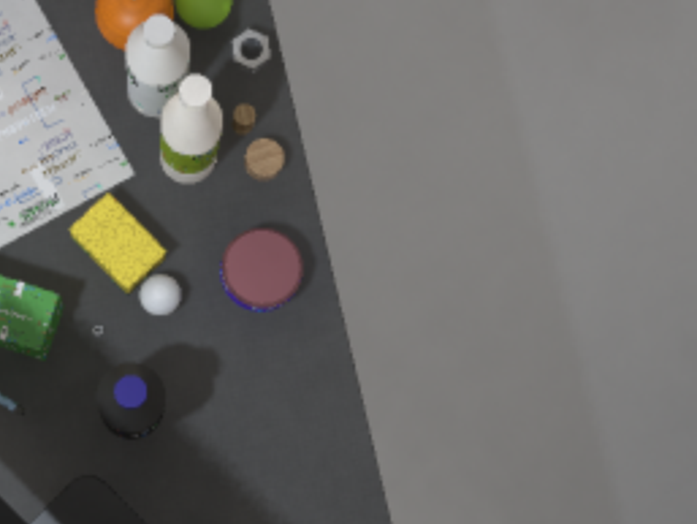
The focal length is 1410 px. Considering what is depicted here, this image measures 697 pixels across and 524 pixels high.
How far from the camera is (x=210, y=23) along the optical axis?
150.8 cm

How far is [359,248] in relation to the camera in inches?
91.69

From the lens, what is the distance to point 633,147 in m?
2.428

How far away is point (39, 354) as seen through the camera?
4.595ft

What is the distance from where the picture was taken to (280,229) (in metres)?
1.514

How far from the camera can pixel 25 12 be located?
151.8 centimetres

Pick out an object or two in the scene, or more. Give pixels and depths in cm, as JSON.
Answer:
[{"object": "bottle", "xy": [191, 131], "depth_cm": 134.9}]

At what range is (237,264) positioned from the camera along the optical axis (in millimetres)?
1464
